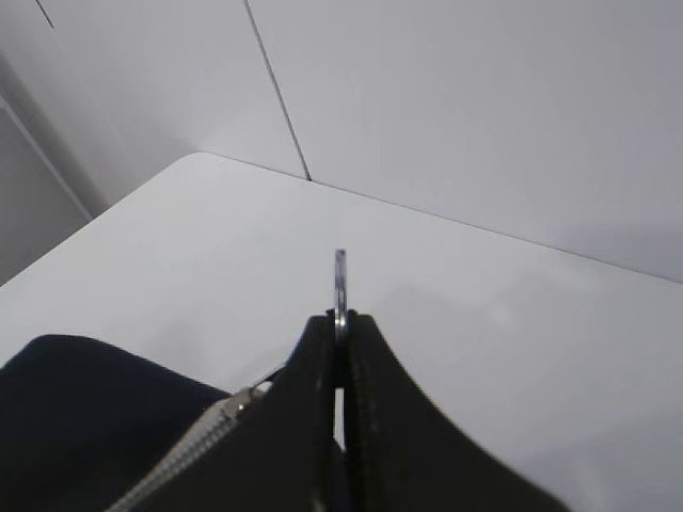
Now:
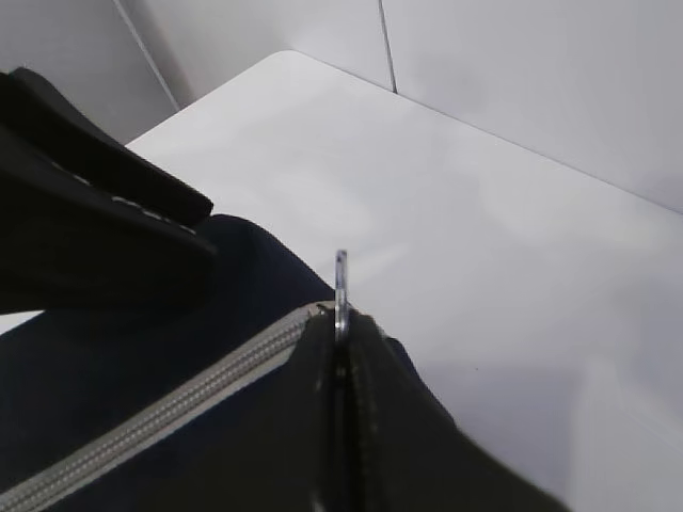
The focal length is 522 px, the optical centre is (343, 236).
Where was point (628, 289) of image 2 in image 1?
[574, 355]
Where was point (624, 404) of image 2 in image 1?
[597, 491]
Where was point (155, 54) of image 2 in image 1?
[64, 171]
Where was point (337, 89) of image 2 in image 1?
[250, 182]
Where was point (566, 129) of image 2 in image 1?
[480, 196]
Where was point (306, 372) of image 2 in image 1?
on the gripper
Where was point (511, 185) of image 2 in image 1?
[437, 259]
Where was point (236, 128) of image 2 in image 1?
[143, 235]
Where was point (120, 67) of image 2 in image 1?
[24, 188]
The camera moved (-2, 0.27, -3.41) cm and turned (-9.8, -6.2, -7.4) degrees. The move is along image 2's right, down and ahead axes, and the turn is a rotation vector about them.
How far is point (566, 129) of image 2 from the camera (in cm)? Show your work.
Match in image 1: (480, 196)
Lens distortion: small
Corrected for the turn = (480, 196) rotated by (9.8, 6.2, 7.4) degrees = (557, 124)
Shift in x = 557 - 566 = -9 px, too small to triangulate
Depth by eye: about 41.1 cm
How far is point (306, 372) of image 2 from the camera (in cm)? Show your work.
Match in image 1: it moves with the camera, so can't triangulate
Depth by eye: about 8.9 cm
